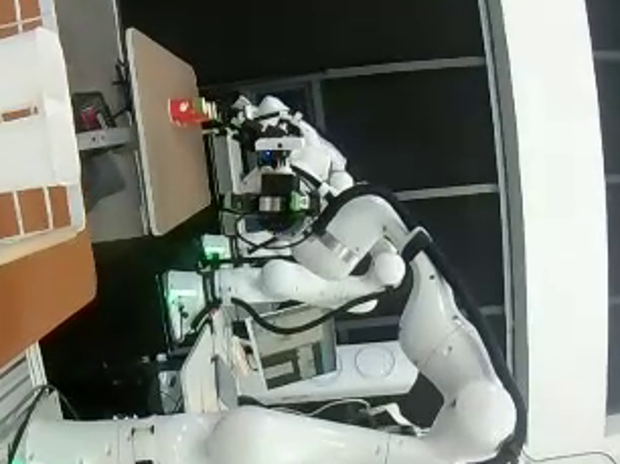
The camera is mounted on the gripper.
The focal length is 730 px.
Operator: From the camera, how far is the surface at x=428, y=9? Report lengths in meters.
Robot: About 4.44 m.
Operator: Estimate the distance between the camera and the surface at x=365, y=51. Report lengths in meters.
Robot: About 4.49 m.
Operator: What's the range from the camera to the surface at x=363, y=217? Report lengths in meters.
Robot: About 1.19 m.
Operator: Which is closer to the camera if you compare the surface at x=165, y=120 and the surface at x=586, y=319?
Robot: The surface at x=165, y=120.
